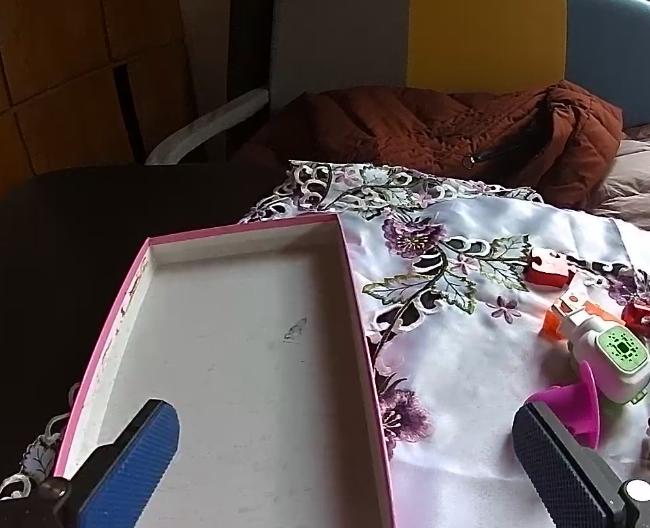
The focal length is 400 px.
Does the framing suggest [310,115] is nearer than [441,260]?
No

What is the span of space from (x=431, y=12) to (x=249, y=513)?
3.279 feet

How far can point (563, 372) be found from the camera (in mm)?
243

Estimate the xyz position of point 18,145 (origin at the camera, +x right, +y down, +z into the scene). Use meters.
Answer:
(-0.798, -0.319, 0.785)

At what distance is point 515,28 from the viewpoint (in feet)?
2.41

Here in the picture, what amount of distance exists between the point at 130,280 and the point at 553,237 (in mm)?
413

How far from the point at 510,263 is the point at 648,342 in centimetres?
15.0

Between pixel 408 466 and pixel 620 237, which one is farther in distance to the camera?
pixel 620 237

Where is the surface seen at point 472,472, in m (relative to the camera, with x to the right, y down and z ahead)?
(0.083, 0.118, 0.194)

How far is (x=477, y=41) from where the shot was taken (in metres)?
0.78

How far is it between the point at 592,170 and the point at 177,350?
0.65 m

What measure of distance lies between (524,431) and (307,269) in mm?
268

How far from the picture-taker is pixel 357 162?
2.162 feet

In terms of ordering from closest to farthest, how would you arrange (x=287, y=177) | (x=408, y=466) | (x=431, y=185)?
(x=408, y=466), (x=431, y=185), (x=287, y=177)

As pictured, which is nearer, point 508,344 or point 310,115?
point 508,344

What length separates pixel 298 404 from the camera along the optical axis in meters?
0.24

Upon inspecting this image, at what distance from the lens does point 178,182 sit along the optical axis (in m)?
0.55

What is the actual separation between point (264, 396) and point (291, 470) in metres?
0.06

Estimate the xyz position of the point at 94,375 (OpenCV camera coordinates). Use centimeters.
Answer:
(-16.3, 7.5, 24.0)

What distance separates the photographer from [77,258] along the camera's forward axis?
0.41 metres

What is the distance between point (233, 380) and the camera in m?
0.26

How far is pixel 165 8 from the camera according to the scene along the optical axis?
3.795ft

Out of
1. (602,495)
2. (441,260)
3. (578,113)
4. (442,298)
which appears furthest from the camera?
(578,113)
